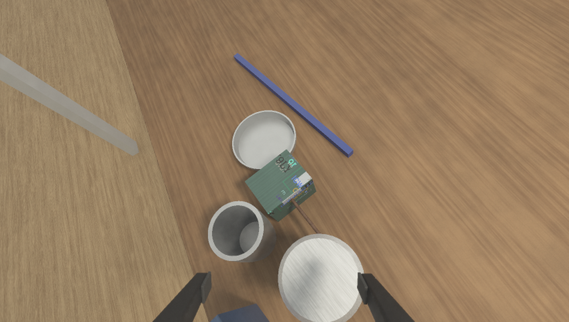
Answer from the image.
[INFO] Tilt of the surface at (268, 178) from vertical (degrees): 90 degrees
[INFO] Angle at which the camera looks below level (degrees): 64 degrees
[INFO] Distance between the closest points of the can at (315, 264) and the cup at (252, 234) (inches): 1.4 inches
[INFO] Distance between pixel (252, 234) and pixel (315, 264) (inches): 6.1 inches
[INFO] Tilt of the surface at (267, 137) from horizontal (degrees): 0 degrees
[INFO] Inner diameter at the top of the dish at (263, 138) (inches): 3.5 inches
